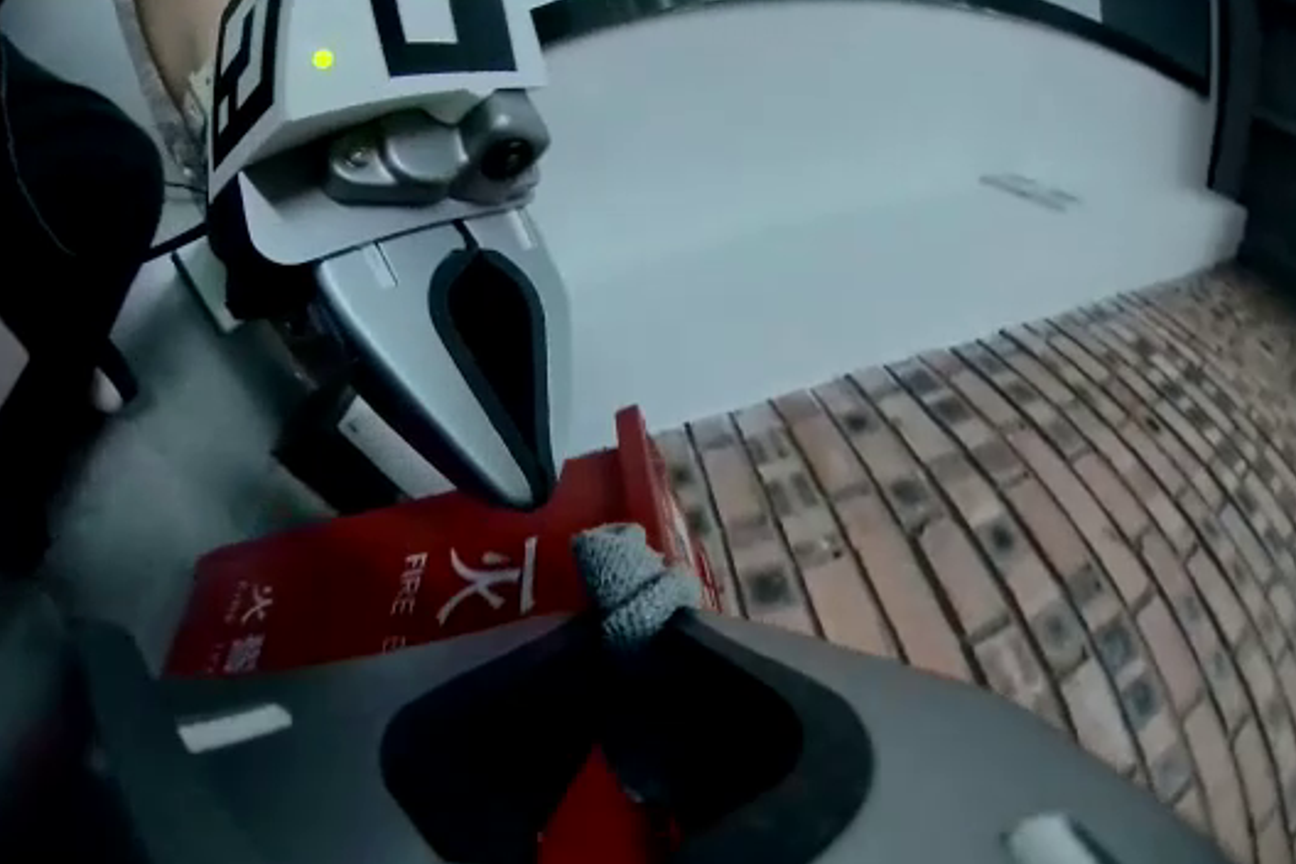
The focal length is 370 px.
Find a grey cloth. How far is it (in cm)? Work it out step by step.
Location: (627, 578)
Edges: (620, 524), (658, 630)
Apparent span = √((658 - 620)² + (630 - 524)²) = 113 px
Physical span ≈ 3.3 cm
Depth = focal length · physical span / apparent span = 370 · 3.3 / 113 = 10.8 cm
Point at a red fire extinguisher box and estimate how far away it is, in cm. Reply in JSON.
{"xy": [435, 568], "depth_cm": 19.9}
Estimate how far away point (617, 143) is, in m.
0.408
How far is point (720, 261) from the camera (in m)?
0.456
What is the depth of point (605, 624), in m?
0.098
